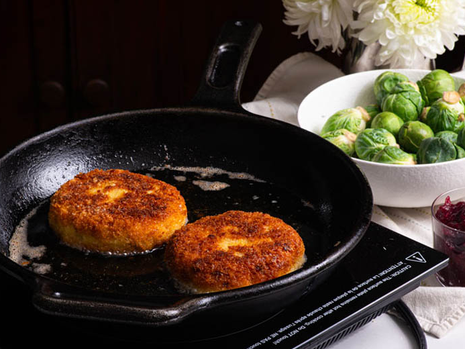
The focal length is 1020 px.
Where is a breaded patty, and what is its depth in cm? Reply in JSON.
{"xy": [233, 251], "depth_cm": 64.1}
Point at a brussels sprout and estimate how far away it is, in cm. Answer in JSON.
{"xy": [347, 120], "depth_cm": 81.8}
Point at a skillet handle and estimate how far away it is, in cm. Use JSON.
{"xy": [113, 308], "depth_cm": 52.9}
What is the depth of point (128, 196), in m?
0.71
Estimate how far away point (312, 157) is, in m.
0.74
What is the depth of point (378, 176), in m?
0.74
